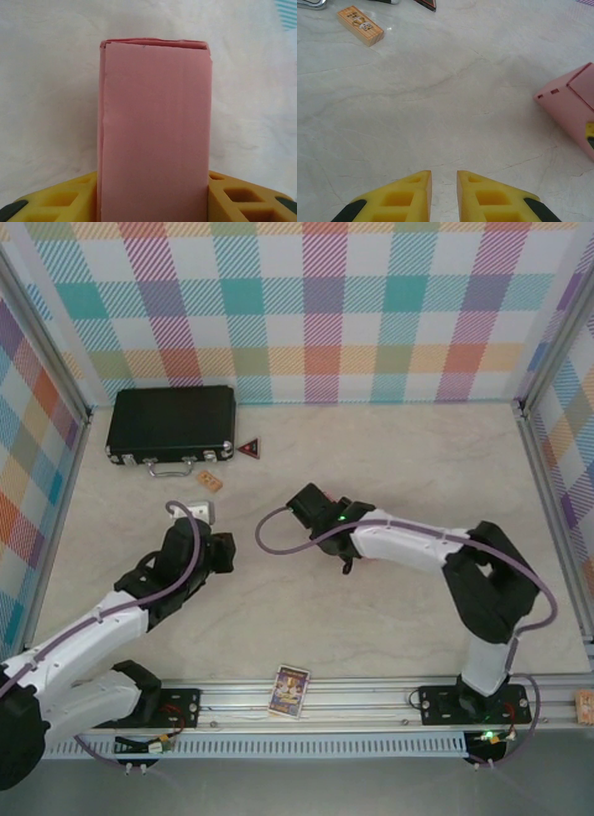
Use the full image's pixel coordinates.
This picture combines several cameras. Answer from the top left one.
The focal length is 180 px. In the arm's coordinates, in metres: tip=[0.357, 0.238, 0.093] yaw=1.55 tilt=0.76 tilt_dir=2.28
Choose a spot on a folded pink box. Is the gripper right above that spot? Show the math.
Folded pink box: at (155, 120)
Where the gripper would land: (149, 179)
Gap right in the picture: about -0.013 m (measured in the arm's xy plane; from this camera angle, the point appears right of the landing spot)
Gap up in the picture: about 0.031 m
Picture right, in the arm's axes = (cos(yaw), sin(yaw)) = (cos(1.55), sin(1.55)) = (0.021, 1.000)
Picture up, in the arm's axes = (-sin(yaw), cos(yaw)) = (-1.000, 0.021)
Move = gap right * picture right + gap up * picture up = -0.013 * (0.021, 1.000) + 0.031 * (-1.000, 0.021) = (-0.031, -0.012) m
Goal = tip + move = (0.357, 0.238) + (-0.031, -0.012) = (0.326, 0.226) m
Length of the move = sqrt((-0.031)^2 + (-0.012)^2) = 0.033 m
Lined up (within 0.02 m)? 0.033 >= 0.02, so no
